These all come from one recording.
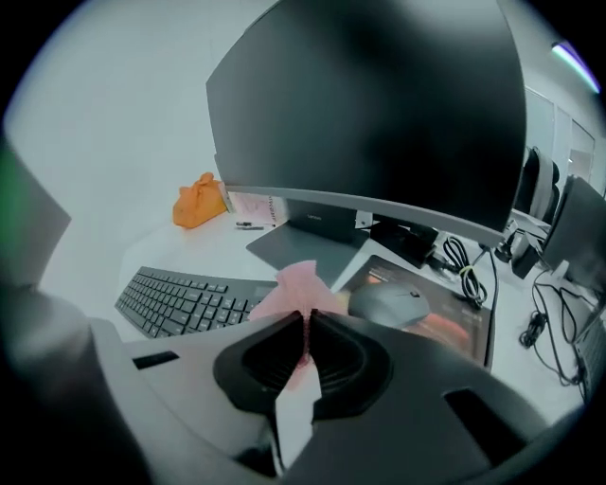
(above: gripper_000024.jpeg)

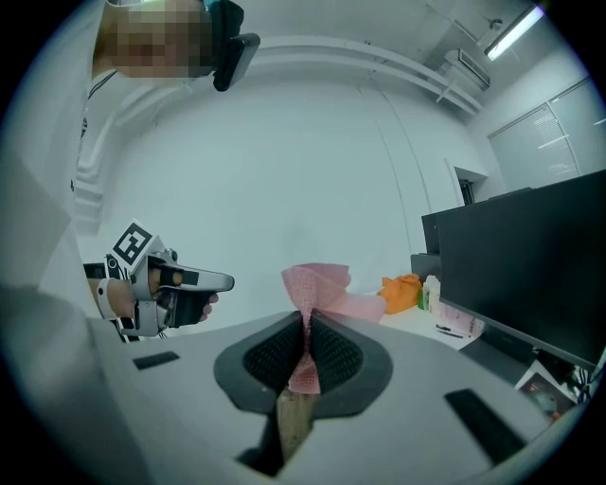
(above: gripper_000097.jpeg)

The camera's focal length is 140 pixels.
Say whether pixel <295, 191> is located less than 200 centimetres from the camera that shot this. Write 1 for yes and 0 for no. 1
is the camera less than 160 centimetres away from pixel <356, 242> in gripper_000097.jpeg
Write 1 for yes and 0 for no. 1
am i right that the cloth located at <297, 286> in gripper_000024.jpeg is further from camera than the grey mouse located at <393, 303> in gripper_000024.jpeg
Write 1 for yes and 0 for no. 0
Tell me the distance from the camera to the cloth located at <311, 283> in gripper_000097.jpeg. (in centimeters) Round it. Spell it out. Eleven centimetres
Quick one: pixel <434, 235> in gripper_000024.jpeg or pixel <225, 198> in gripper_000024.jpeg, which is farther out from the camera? Pixel <225, 198> in gripper_000024.jpeg
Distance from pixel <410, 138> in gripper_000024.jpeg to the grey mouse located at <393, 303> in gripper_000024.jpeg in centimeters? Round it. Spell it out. Sixteen centimetres
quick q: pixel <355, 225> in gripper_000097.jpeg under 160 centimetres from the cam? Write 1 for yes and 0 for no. 1
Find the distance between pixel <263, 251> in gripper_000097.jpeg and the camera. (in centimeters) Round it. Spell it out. Ninety-one centimetres
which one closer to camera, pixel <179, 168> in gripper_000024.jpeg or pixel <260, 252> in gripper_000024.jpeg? Pixel <260, 252> in gripper_000024.jpeg
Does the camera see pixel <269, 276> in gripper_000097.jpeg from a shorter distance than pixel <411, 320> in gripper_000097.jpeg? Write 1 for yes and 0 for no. 0
